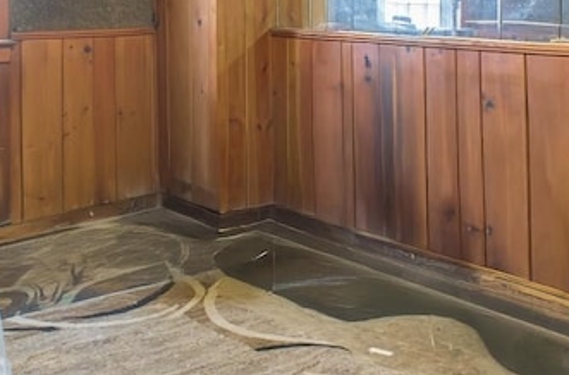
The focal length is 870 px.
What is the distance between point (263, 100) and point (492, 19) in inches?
60.7

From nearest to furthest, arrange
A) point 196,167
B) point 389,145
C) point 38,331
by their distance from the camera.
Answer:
point 38,331, point 389,145, point 196,167

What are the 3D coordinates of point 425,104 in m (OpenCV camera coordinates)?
(0.62, -0.37, 3.84)

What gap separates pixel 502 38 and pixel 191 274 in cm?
172

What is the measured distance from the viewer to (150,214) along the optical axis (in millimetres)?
5055

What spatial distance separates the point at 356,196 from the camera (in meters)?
4.29

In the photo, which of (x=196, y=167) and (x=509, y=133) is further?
(x=196, y=167)

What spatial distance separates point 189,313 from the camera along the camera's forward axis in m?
3.51

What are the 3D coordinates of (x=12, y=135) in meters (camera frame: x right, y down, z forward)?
(-1.43, -0.28, 4.57)

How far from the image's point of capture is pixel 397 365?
3024 millimetres

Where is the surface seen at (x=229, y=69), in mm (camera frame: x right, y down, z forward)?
(-290, -621, 4561)

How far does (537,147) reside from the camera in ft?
11.2

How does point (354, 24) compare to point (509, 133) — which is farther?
point (354, 24)

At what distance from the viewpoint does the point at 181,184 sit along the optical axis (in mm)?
4987

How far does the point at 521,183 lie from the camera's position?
3.48 meters

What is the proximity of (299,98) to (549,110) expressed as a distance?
156cm

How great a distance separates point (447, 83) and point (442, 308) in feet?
3.11

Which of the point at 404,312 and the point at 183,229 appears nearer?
the point at 404,312

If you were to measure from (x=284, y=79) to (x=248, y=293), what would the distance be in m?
1.37

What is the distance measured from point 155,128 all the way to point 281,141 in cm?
82

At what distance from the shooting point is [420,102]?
12.7 ft

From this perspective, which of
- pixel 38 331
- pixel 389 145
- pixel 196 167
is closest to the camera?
pixel 38 331

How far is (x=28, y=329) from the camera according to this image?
3.35m
